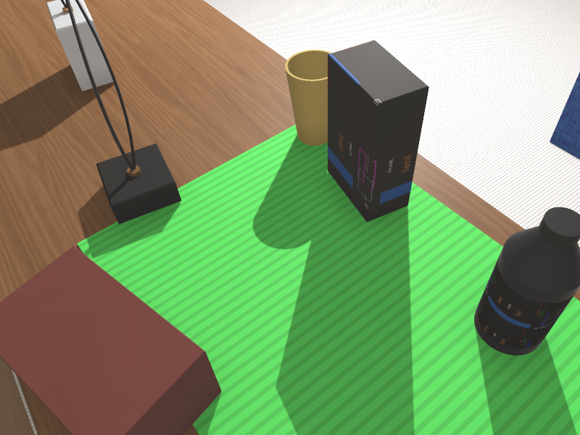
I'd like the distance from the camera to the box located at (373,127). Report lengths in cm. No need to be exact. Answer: 50 centimetres
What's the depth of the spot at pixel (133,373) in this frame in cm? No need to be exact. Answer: 40 centimetres
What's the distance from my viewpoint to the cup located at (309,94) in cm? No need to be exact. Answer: 63 centimetres
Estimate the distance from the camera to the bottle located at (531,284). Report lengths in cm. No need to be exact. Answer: 40 centimetres
